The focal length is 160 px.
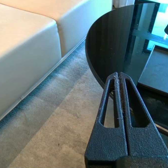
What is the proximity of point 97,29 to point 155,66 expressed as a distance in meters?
0.333

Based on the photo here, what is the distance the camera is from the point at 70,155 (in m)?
0.799

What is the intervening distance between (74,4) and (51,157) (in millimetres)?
903

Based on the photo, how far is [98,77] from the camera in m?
0.538

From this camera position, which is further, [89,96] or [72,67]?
[72,67]

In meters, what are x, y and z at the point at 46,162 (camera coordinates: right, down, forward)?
(-0.177, 0.372, 0.786)

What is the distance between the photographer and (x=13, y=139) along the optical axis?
2.882 ft

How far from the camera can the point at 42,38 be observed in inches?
33.80

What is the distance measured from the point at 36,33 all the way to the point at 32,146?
55.7cm

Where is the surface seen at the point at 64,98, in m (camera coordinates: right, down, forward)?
(-0.122, 0.097, 1.052)

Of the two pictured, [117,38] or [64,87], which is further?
[64,87]

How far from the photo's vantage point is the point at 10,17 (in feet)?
2.950

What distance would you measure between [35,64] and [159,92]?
649 millimetres

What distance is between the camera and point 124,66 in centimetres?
57.5

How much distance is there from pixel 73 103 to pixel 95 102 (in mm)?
139

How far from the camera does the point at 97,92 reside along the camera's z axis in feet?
3.533

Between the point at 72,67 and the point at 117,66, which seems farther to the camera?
the point at 72,67

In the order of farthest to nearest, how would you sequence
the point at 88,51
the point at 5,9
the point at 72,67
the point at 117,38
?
the point at 72,67 > the point at 5,9 > the point at 117,38 > the point at 88,51

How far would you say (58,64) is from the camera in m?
1.118

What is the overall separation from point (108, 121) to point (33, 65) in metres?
0.507

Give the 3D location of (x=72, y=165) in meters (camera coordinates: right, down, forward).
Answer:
(-0.055, 0.387, 0.765)

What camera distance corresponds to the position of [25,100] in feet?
3.462

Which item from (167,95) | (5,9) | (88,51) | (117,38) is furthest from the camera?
(5,9)
